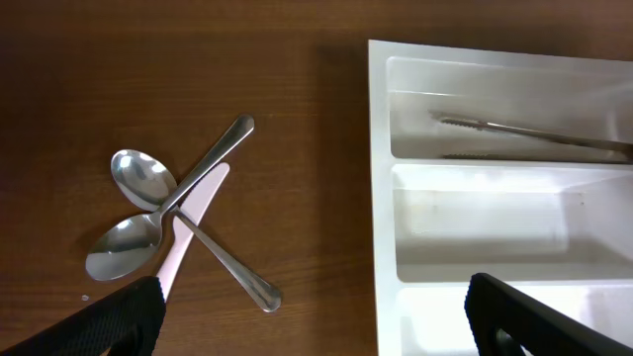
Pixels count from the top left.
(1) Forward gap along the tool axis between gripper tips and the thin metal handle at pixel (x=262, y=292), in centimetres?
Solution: 14.0
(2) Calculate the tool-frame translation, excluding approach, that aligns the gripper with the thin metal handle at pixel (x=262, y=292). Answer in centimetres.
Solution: left by 4.8; down by 14.3
